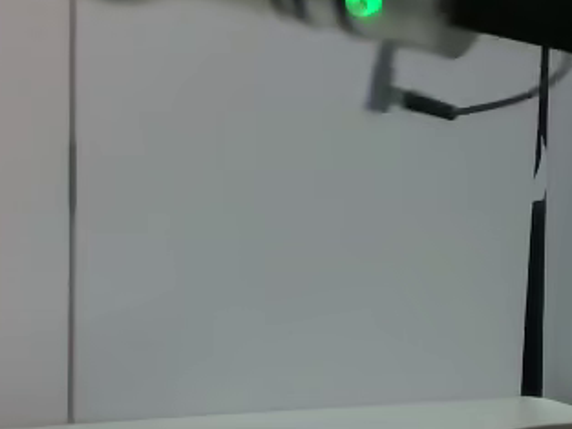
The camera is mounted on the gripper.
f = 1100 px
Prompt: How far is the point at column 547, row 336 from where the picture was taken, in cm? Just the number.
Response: 105.1

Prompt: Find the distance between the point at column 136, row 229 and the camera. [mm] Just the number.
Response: 909

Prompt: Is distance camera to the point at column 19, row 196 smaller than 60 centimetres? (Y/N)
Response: N

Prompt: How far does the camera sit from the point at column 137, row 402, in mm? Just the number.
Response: 919

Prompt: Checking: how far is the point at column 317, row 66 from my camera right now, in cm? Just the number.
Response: 95.3

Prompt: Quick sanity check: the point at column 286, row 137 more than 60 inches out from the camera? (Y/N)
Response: N

